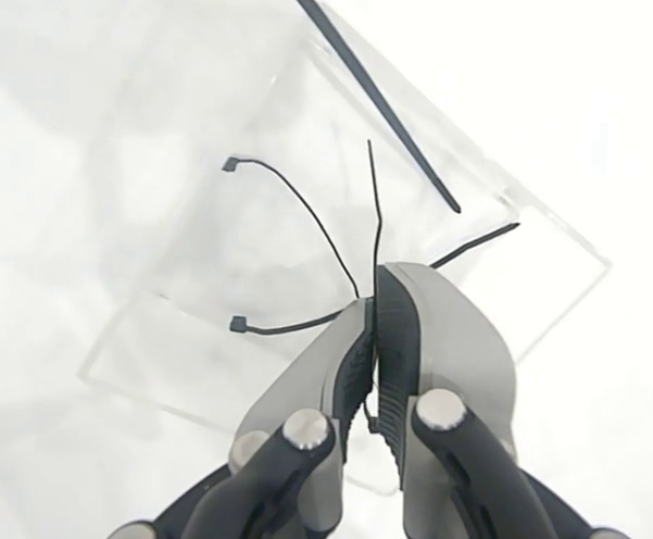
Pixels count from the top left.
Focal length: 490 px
pixel <324, 188> depth value:
14.6 centimetres.
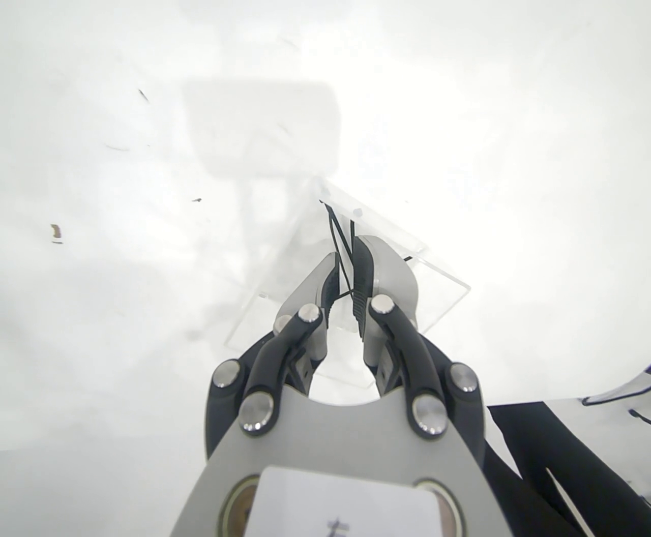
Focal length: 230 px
pixel <482, 111> depth value:
11.8 centimetres.
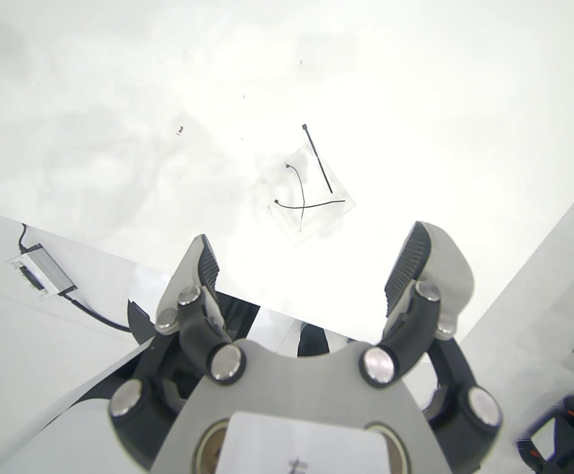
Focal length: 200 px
pixel <445, 365> depth value:
6.8 centimetres.
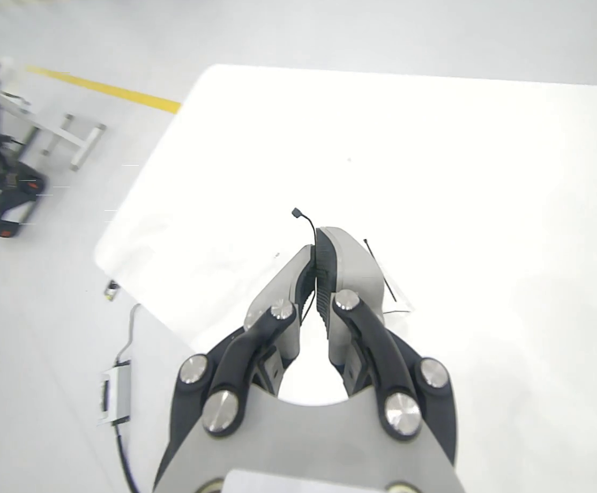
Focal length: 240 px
pixel <418, 329> depth value:
29.9 centimetres.
